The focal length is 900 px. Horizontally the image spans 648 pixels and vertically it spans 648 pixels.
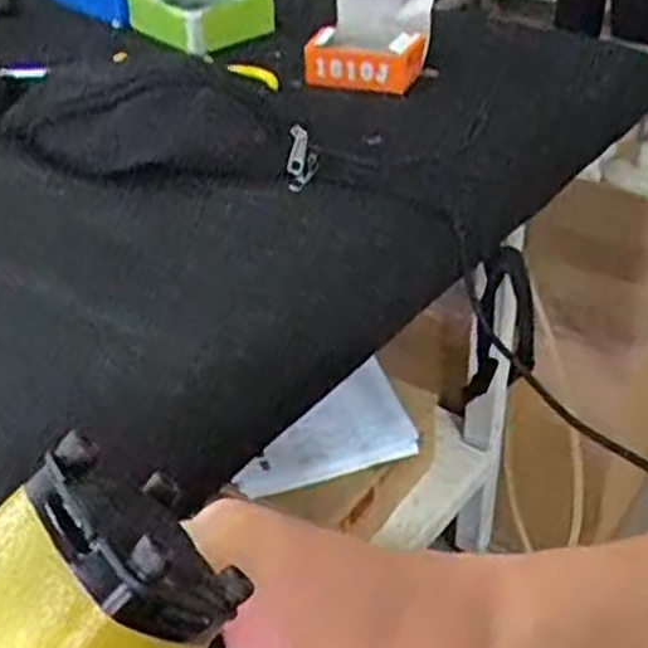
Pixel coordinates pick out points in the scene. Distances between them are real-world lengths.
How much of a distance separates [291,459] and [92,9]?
1.910 feet

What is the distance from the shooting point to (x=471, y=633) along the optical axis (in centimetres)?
24.8

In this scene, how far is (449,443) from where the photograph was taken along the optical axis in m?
1.18

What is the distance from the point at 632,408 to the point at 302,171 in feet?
2.24

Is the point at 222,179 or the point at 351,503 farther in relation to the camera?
the point at 351,503

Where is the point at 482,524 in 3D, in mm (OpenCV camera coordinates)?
(224, 283, 1261)

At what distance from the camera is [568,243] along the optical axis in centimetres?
96.6

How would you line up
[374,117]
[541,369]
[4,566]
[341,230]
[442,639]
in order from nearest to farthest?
[4,566] < [442,639] < [341,230] < [374,117] < [541,369]

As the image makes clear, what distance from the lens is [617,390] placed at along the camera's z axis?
117.3 centimetres

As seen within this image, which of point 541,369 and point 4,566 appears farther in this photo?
point 541,369

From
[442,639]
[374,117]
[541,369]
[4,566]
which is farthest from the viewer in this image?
[541,369]

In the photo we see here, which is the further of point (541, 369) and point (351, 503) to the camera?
point (541, 369)

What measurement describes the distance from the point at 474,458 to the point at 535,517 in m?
0.15

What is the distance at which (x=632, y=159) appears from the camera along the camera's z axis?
1092mm

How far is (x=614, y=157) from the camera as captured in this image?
42.62 inches

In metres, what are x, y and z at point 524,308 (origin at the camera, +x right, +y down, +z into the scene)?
(0.166, -0.012, 0.747)

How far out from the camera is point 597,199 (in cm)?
89.9

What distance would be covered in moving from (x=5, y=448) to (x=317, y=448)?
0.55m

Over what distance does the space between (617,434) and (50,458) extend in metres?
1.16

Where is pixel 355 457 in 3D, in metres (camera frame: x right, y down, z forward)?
(0.037, 0.158, 1.059)

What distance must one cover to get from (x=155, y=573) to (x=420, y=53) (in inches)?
30.51

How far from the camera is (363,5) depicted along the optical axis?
919 millimetres

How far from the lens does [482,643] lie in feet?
0.81
